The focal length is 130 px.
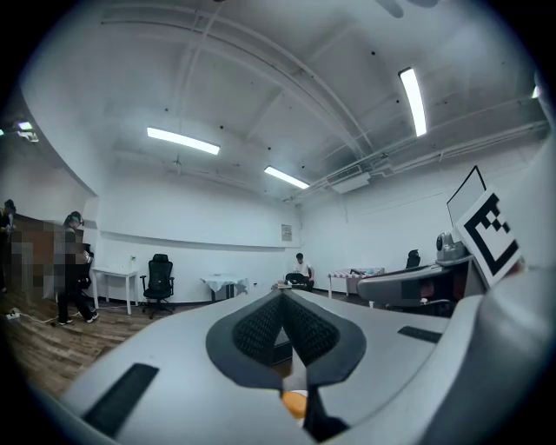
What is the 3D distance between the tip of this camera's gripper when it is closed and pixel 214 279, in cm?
274.4

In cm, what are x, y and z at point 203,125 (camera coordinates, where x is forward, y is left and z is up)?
(201.6, 150.8, 190.5)

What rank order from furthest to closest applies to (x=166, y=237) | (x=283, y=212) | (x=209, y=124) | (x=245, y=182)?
1. (x=283, y=212)
2. (x=245, y=182)
3. (x=166, y=237)
4. (x=209, y=124)

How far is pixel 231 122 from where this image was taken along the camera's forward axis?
2097mm

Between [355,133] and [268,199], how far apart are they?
10.419ft

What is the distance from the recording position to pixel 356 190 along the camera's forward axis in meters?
3.563

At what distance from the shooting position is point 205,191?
322.7cm

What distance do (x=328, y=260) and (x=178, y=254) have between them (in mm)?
4168

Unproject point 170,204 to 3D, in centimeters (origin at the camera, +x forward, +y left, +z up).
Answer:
(263.1, 266.0, 43.9)

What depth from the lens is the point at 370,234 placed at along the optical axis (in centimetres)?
311.4

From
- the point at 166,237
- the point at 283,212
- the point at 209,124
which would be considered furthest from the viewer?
the point at 283,212

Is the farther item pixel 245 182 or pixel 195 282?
pixel 245 182

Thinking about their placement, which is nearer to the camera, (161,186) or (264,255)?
(161,186)

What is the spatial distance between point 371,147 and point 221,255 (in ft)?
15.142

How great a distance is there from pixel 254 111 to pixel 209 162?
1.804 metres

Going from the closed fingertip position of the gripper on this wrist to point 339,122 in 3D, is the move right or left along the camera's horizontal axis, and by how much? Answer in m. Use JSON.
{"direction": "right", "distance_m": 1.052}

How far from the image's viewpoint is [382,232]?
113.23 inches

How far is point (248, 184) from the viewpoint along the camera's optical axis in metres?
3.673

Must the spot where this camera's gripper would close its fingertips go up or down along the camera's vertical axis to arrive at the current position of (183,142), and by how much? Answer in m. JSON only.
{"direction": "up", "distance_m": 1.366}

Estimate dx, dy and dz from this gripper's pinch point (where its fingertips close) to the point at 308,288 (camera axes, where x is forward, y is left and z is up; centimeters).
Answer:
(313.5, -73.4, -170.6)

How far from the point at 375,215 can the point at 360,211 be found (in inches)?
17.07

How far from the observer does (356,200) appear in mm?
3534

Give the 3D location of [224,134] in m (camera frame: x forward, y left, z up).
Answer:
(2.309, 1.164, 1.836)

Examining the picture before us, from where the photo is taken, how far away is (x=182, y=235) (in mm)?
2705

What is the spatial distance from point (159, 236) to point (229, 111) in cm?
299.7

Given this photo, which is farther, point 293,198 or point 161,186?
point 293,198

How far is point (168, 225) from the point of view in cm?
253.9
